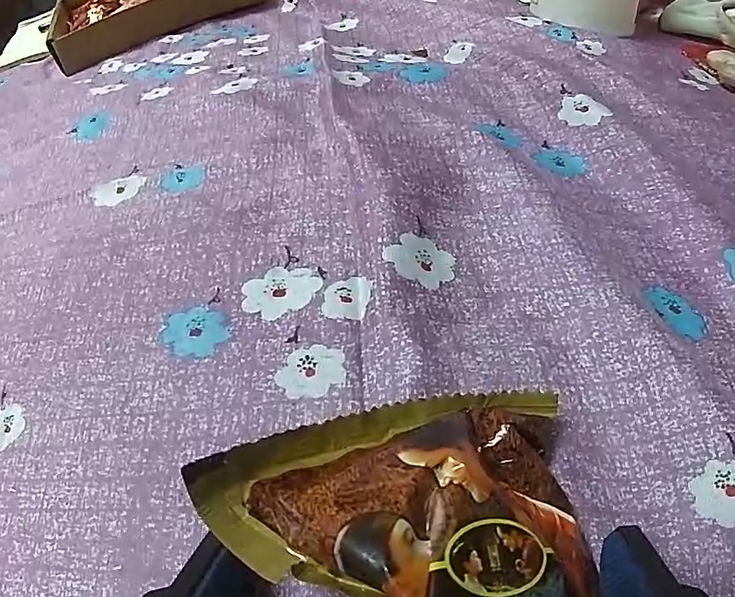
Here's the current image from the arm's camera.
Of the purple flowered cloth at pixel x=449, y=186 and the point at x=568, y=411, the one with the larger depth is the purple flowered cloth at pixel x=449, y=186.
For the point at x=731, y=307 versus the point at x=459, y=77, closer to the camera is the point at x=731, y=307.
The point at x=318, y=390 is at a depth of 14 centimeters.
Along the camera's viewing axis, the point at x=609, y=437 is 13 centimeters out.
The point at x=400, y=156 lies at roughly 22 centimeters from the camera.
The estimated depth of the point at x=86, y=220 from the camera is 21 centimeters.
